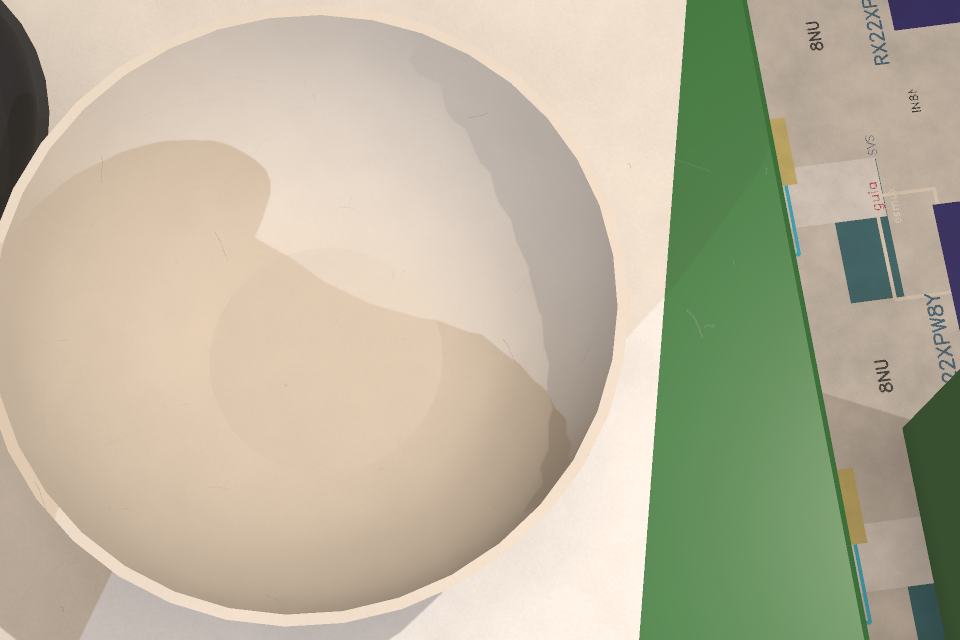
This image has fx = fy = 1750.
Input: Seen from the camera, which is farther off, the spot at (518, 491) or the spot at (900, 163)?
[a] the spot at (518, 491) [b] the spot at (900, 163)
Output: b
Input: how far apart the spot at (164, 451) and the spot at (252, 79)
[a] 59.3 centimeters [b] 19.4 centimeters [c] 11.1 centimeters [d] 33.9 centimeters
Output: c
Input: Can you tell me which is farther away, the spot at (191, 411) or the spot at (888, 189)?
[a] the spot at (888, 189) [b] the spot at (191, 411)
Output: a
